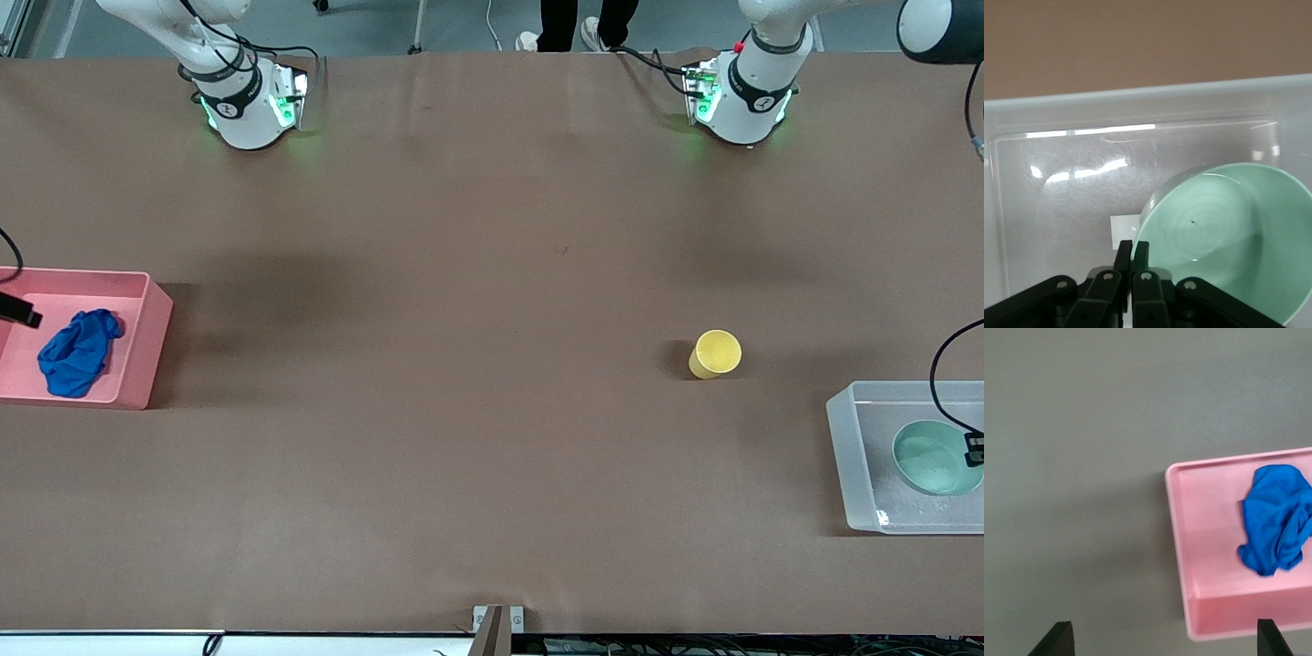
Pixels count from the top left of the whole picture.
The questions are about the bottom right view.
the cloth at pixel column 1281, row 519_width ... 10.9 centimetres
longest side of the cloth at pixel column 1281, row 519 ... 16.5 centimetres
range to the cloth at pixel column 1281, row 519 ... 45.3 centimetres
